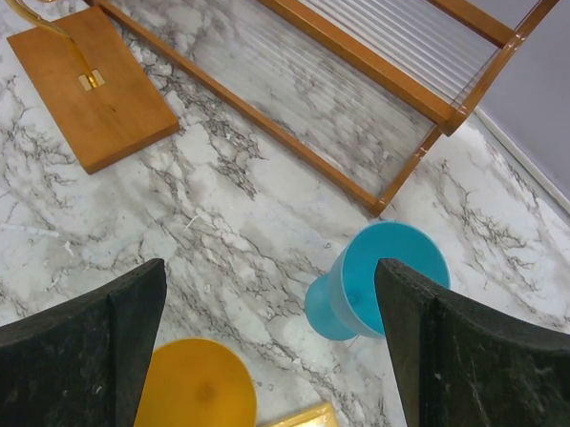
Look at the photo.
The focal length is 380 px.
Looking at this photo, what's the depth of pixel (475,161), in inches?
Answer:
about 20.0 inches
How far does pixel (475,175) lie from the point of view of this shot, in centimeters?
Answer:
about 50.1 centimeters
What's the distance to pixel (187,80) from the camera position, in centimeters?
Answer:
about 49.8 centimeters
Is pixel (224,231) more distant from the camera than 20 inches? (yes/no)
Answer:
no
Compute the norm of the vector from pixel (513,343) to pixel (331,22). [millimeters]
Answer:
about 375 millimeters
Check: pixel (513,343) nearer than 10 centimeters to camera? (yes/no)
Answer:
yes
